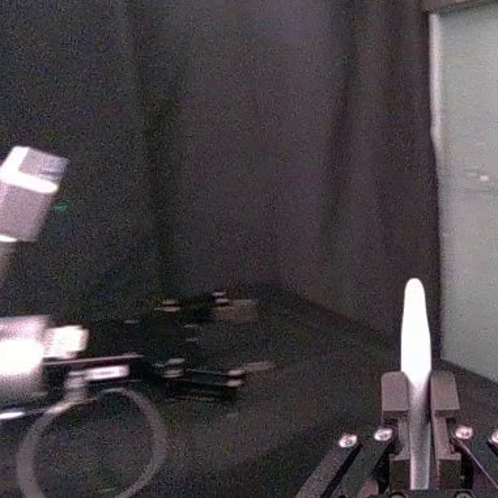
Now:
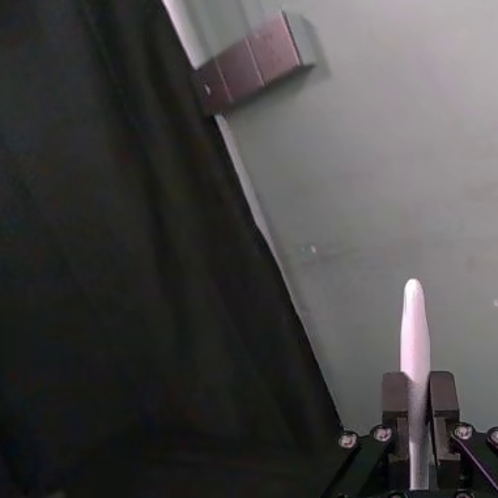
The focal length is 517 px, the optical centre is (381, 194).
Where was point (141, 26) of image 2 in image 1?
out of view
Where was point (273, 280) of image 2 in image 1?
[431, 195]
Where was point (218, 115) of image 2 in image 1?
[434, 14]
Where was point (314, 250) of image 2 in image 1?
[484, 179]
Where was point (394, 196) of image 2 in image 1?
out of view
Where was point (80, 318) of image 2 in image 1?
[252, 163]
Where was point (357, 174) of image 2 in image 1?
out of view
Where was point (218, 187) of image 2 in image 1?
[411, 85]
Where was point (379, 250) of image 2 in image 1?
out of view
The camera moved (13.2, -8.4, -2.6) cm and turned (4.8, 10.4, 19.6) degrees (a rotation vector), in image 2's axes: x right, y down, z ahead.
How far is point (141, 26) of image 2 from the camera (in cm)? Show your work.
Match in image 1: out of view, so can't triangulate
Depth by eye ≈ 90.6 cm
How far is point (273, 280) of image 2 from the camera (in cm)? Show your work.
Match in image 1: (431, 195)
Lens distortion: small
With the camera's turn undone = (431, 195) rotated by (-4.8, -10.4, -19.6) degrees = (343, 237)
Disparity in x = 343 - 273 = 70 px
Pixels from centre = 343 - 381 = -38 px
Depth = (focal length * move right - pixels from centre * move ahead) / disparity = (517 * 13.2 - (-38) * (-2.6)) / 70 = (6824.4 - 98.8) / 70 = 6725.6 / 70 = 96.1 cm
